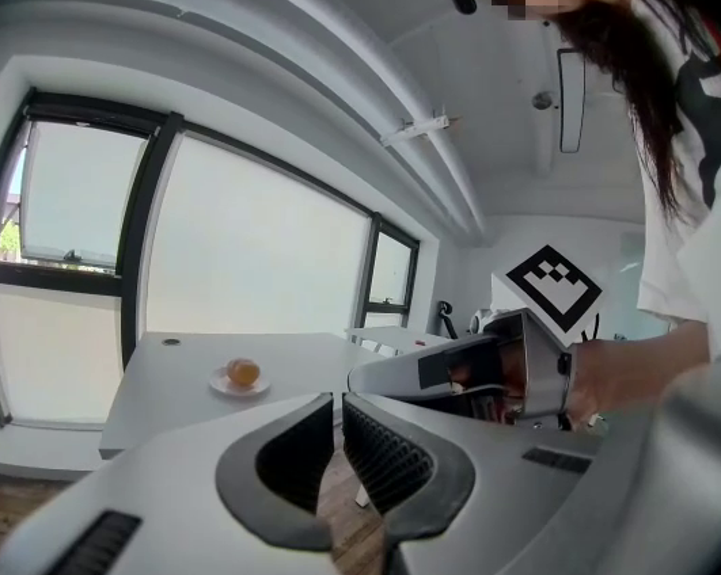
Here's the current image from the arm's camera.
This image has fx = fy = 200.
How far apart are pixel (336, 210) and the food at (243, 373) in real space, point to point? roughly 1.42 metres
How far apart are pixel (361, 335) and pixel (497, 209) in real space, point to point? roughly 2.78 metres
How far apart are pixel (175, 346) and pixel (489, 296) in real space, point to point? roughly 3.17 metres
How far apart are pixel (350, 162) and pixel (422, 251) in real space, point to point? roughly 1.50 metres
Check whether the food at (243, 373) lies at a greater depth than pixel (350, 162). no
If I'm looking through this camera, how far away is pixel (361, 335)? Roughly 1.31 metres from the viewpoint.
